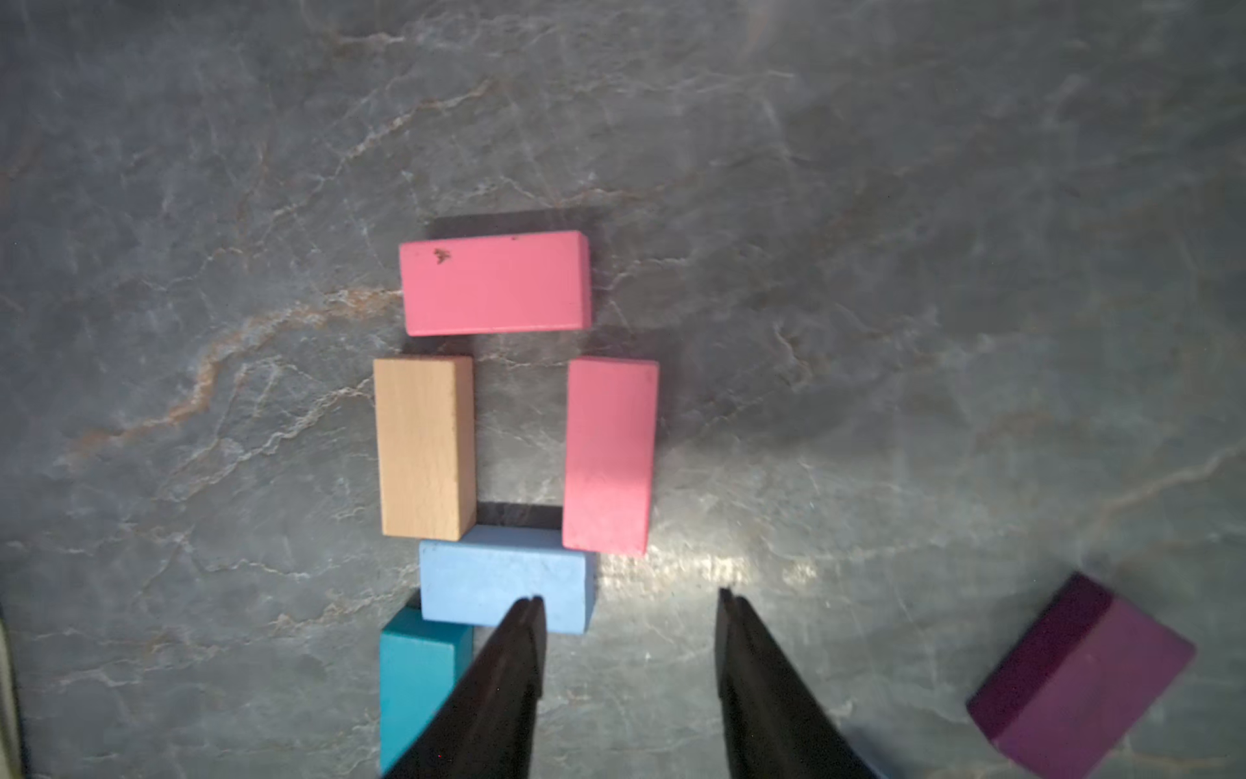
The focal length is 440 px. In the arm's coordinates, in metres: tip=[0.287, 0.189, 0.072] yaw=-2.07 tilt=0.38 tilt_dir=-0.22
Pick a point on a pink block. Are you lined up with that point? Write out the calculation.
Pink block: pixel (495, 281)
Going straight down, the gripper lands at: (643, 529)
Error right in the image ≈ -0.048 m
Error up in the image ≈ 0.075 m
Image right, in the arm's axes = (cos(yaw), sin(yaw)) = (cos(-2.07), sin(-2.07)) = (-0.479, -0.878)
Image up, in the arm's axes = (-sin(yaw), cos(yaw)) = (0.878, -0.479)
Move = error right * image right + error up * image up = -0.048 * (-0.479, -0.878) + 0.075 * (0.878, -0.479) = (0.089, 0.006) m
New position = tip + move = (0.287, 0.189) + (0.089, 0.006) = (0.376, 0.195) m
Distance to move = sqrt(0.089^2 + 0.006^2) = 0.089 m
Lined up (within 0.02 m)? 0.089 >= 0.02, so no
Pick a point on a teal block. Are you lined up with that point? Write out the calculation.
Teal block: pixel (414, 680)
Going straight down, the gripper lands at: (643, 529)
Error right in the image ≈ -0.085 m
Error up in the image ≈ -0.060 m
Image right, in the arm's axes = (cos(yaw), sin(yaw)) = (cos(-2.07), sin(-2.07)) = (-0.479, -0.878)
Image up, in the arm's axes = (-sin(yaw), cos(yaw)) = (0.878, -0.479)
Move = error right * image right + error up * image up = -0.085 * (-0.479, -0.878) + (-0.060) * (0.878, -0.479) = (-0.012, 0.103) m
New position = tip + move = (0.287, 0.189) + (-0.012, 0.103) = (0.275, 0.292) m
Distance to move = sqrt((-0.012)^2 + 0.103^2) = 0.104 m
Lined up (within 0.02 m)? 0.104 >= 0.02, so no
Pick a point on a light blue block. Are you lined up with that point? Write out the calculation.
Light blue block: pixel (501, 578)
Going straight down, the gripper lands at: (643, 529)
Error right in the image ≈ -0.049 m
Error up in the image ≈ -0.020 m
Image right, in the arm's axes = (cos(yaw), sin(yaw)) = (cos(-2.07), sin(-2.07)) = (-0.479, -0.878)
Image up, in the arm's axes = (-sin(yaw), cos(yaw)) = (0.878, -0.479)
Move = error right * image right + error up * image up = -0.049 * (-0.479, -0.878) + (-0.020) * (0.878, -0.479) = (0.006, 0.053) m
New position = tip + move = (0.287, 0.189) + (0.006, 0.053) = (0.293, 0.242) m
Distance to move = sqrt(0.006^2 + 0.053^2) = 0.053 m
Lined up (within 0.02 m)? 0.053 >= 0.02, so no
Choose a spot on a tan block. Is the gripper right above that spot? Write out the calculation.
Tan block: pixel (424, 446)
Going straight down, the gripper lands at: (643, 529)
Error right in the image ≈ -0.076 m
Error up in the image ≈ 0.023 m
Image right, in the arm's axes = (cos(yaw), sin(yaw)) = (cos(-2.07), sin(-2.07)) = (-0.479, -0.878)
Image up, in the arm's axes = (-sin(yaw), cos(yaw)) = (0.878, -0.479)
Move = error right * image right + error up * image up = -0.076 * (-0.479, -0.878) + 0.023 * (0.878, -0.479) = (0.057, 0.056) m
New position = tip + move = (0.287, 0.189) + (0.057, 0.056) = (0.344, 0.245) m
Distance to move = sqrt(0.057^2 + 0.056^2) = 0.080 m
Lined up (within 0.02 m)? 0.080 >= 0.02, so no
